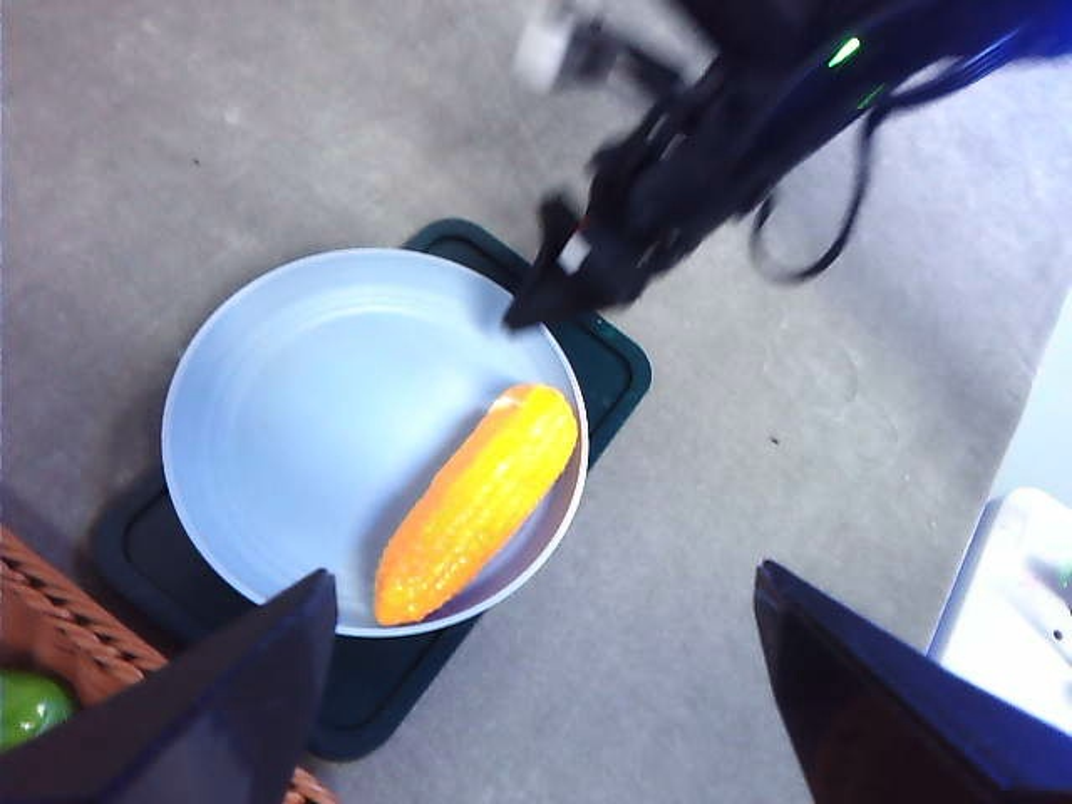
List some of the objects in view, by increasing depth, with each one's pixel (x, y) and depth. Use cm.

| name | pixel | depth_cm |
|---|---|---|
| green vegetable | [32, 704] | 28.1 |
| brown wicker basket | [47, 620] | 28.7 |
| dark green tray | [141, 546] | 35.2 |
| yellow corn cob | [491, 484] | 35.3 |
| light blue plate | [320, 401] | 40.1 |

